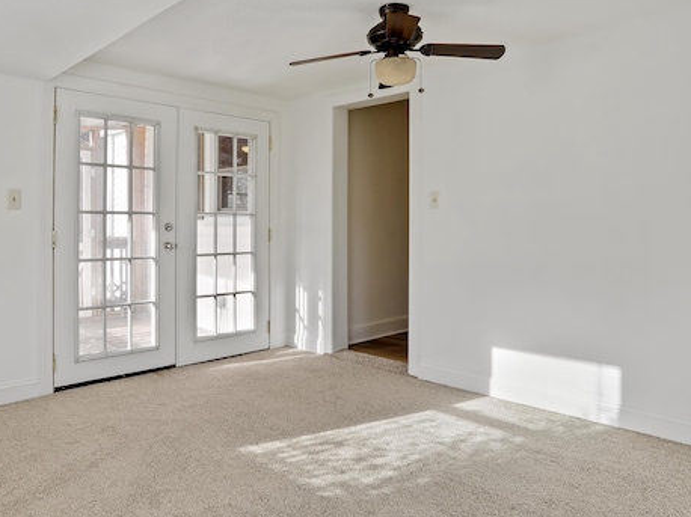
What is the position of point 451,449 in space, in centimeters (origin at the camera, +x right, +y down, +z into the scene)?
(51, 93, 277)

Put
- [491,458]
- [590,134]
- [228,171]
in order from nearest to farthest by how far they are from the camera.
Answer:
[491,458] < [590,134] < [228,171]

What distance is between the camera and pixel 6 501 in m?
2.14

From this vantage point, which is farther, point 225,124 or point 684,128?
point 225,124

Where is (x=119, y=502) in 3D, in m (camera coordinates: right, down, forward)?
(-0.88, 0.95, 2.15)

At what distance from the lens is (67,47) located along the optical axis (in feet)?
9.01

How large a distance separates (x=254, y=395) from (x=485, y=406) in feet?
4.73

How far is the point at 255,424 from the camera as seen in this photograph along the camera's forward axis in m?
3.04

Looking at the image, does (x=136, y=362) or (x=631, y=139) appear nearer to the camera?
(x=631, y=139)

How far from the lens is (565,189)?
10.8 ft

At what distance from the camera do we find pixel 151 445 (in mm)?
2712

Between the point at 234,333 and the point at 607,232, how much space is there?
2.90 meters

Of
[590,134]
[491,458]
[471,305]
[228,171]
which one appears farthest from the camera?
[228,171]

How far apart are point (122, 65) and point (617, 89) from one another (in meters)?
3.13

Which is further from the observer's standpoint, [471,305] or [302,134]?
[302,134]

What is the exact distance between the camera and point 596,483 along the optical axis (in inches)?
96.4

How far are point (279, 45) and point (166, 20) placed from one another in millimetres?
713

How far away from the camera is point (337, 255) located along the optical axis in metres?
4.71

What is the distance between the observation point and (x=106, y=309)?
3.79 meters

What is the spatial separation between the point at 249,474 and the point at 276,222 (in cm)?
276

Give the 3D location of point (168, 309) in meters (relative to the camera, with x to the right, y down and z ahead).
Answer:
(-1.34, 0.38, 4.11)

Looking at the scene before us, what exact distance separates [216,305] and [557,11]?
3.17 metres

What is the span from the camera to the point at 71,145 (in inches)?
140
